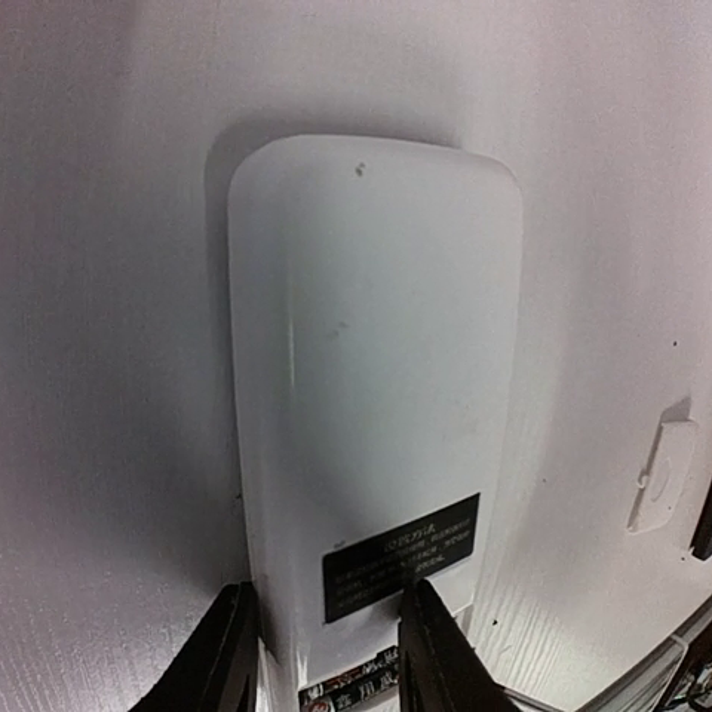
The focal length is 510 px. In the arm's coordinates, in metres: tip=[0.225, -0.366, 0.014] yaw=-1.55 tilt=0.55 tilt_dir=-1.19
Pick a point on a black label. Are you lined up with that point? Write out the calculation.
Black label: at (371, 570)
Going straight down, the gripper lands at: (325, 608)
Offset right in the image: about 0.006 m
Offset up in the image: about 0.013 m
Image right, in the arm's axes = (cos(yaw), sin(yaw)) = (cos(-1.55), sin(-1.55)) = (0.021, -1.000)
Image up, in the arm's axes = (-sin(yaw), cos(yaw)) = (1.000, 0.021)
Move = offset right * image right + offset up * image up = 0.006 * (0.021, -1.000) + 0.013 * (1.000, 0.021) = (0.013, -0.006) m
Goal = tip + move = (0.225, -0.366) + (0.013, -0.006) = (0.238, -0.372) m
Distance to move = sqrt(0.013^2 + (-0.006)^2) = 0.014 m
Lined up (within 0.02 m)? 0.014 < 0.02, so yes
